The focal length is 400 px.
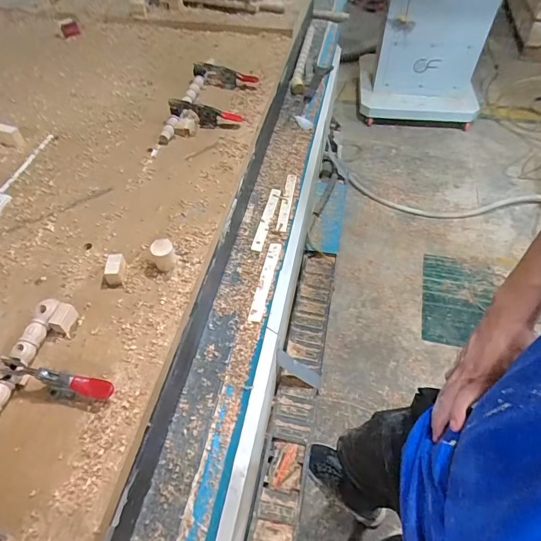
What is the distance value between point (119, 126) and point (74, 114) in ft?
0.474

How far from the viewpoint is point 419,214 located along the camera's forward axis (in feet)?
6.897

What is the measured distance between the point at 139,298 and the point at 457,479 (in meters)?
0.508

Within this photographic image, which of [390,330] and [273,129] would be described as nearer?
[273,129]

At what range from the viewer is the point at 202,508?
1.964ft

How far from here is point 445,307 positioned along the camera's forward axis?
1.741m

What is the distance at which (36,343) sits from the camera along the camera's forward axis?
0.593 meters

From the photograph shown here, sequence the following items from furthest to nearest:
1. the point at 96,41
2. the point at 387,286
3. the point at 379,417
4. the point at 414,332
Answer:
the point at 387,286 > the point at 414,332 > the point at 96,41 > the point at 379,417

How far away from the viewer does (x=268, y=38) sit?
1.396 metres

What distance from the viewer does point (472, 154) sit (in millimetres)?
2281

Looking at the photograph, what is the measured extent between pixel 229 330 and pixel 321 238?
42.83 inches

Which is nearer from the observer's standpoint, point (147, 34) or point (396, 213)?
point (147, 34)

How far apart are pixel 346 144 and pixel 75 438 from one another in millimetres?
2502

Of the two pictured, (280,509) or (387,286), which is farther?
(387,286)

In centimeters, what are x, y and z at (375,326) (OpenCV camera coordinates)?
(44.5, 23.9, 170.0)

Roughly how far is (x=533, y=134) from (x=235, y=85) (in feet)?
6.718

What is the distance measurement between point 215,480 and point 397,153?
2.309m

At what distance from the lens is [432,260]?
191.4 cm

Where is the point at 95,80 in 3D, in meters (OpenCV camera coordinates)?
(-0.510, -0.554, 1.173)

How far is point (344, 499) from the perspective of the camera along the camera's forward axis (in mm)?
1194

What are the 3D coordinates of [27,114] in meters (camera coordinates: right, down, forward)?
(-0.622, -0.398, 1.027)

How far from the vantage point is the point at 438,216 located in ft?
6.830

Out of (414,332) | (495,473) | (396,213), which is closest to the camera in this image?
(495,473)
